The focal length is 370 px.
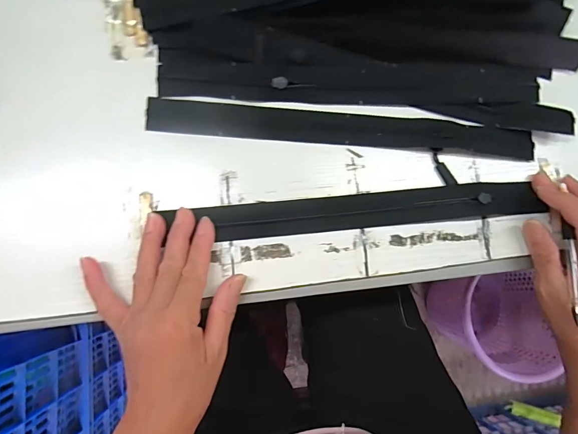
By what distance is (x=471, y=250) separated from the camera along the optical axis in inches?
13.24

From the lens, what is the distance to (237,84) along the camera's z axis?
33.1cm

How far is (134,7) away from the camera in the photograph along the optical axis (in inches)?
13.12

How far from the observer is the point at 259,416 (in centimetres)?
44.8

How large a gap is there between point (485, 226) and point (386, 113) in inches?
5.37

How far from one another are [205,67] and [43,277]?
0.802 ft

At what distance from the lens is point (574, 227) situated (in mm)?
308

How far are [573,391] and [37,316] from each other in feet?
1.613

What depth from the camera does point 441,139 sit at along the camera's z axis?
0.340 meters

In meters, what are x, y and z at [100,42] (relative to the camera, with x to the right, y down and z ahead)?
(-0.167, -0.154, 0.331)

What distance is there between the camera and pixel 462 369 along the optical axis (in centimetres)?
104.4

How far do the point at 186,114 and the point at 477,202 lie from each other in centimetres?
27.1

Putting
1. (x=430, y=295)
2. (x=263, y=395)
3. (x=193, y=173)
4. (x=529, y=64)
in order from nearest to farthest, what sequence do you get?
(x=193, y=173), (x=529, y=64), (x=263, y=395), (x=430, y=295)

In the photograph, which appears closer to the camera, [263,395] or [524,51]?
[524,51]

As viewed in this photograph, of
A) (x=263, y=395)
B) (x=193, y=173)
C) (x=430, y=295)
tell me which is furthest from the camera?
(x=430, y=295)

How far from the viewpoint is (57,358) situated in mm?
617

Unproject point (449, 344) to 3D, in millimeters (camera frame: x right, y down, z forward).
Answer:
(456, 363, 1063)

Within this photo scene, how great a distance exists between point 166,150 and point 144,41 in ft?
0.334

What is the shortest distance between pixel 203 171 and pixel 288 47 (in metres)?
0.130

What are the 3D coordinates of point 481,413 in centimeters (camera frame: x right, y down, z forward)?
(52.3, 53.3, 101.7)

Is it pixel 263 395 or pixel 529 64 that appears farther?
pixel 263 395

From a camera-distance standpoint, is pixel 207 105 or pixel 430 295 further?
pixel 430 295

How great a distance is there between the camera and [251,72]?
32.9 cm
